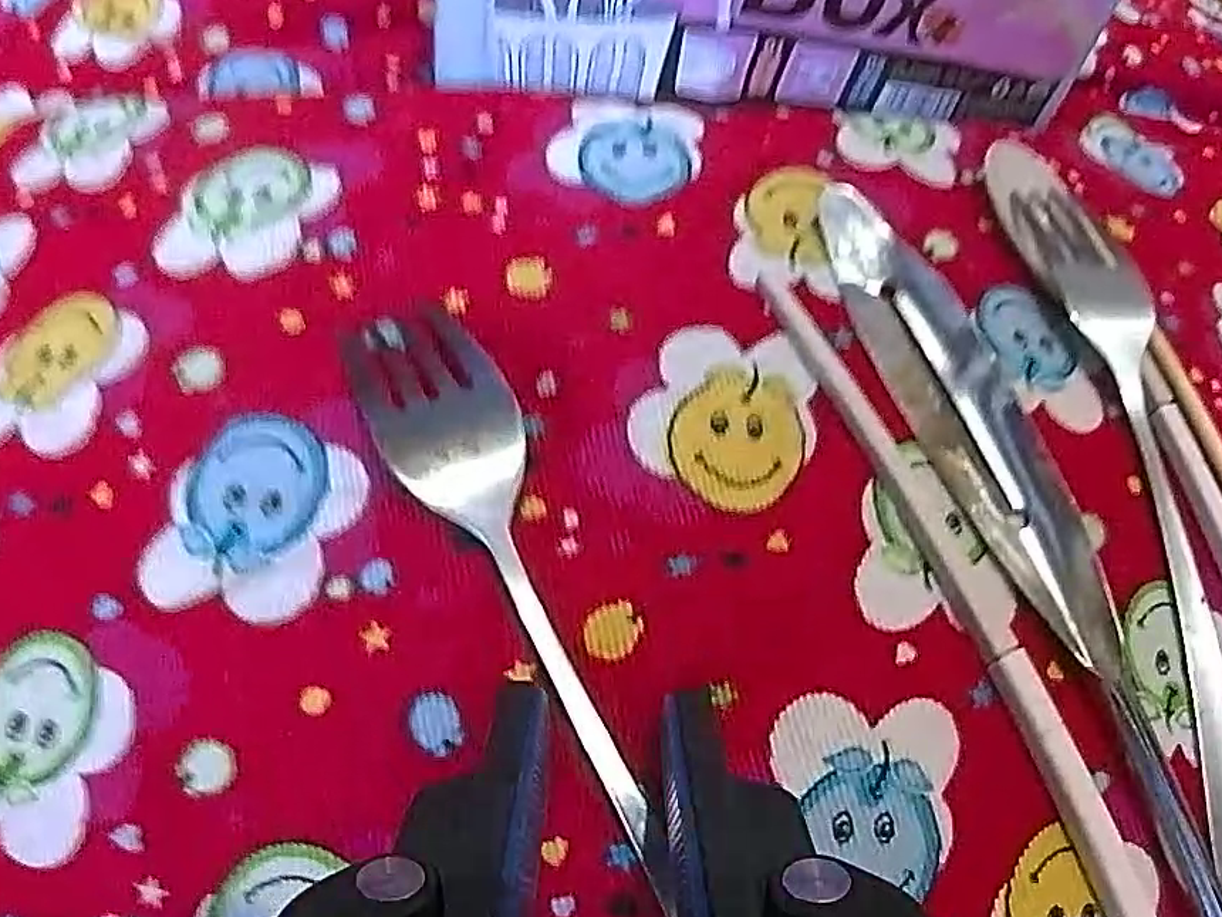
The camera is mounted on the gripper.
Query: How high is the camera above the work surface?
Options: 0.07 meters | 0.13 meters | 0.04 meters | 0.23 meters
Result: 0.13 meters
